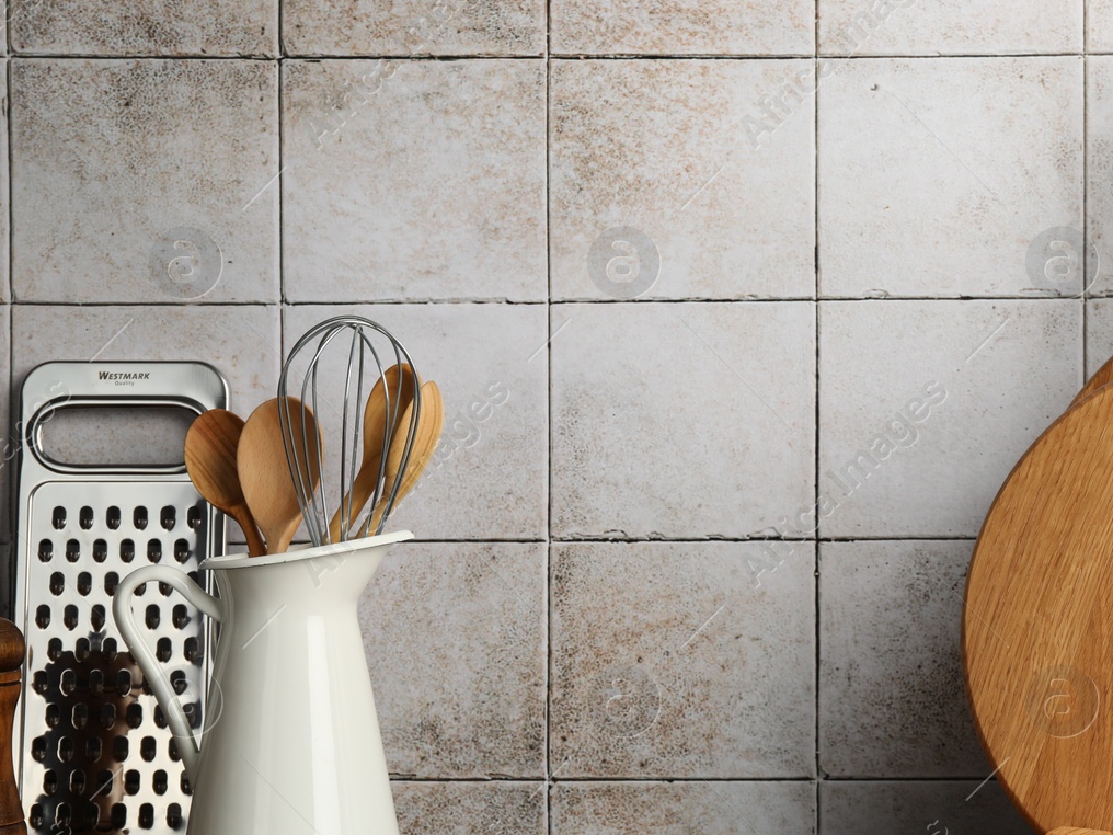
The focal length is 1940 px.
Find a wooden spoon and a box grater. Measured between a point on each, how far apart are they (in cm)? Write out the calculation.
Wooden spoon: at (375, 441), depth ≈ 89.1 cm
Box grater: at (71, 614), depth ≈ 95.3 cm
Difference across the image ≈ 18.4 cm
Depth difference = 95.3 − 89.1 = 6.2 cm
Total distance = √(difference across the image² + depth difference²) = √(18.4² + 6.2²) = 19.4 cm
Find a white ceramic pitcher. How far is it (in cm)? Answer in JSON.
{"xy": [282, 728], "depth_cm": 84.9}
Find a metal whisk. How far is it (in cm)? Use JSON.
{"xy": [360, 424], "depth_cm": 97.5}
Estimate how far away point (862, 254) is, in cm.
97.6
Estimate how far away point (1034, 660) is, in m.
0.807
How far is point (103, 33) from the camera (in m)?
0.987
